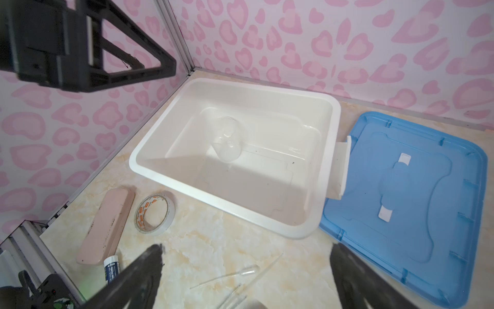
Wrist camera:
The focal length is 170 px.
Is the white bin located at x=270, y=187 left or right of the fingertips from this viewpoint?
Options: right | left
right
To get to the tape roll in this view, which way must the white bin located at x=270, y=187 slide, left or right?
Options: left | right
left
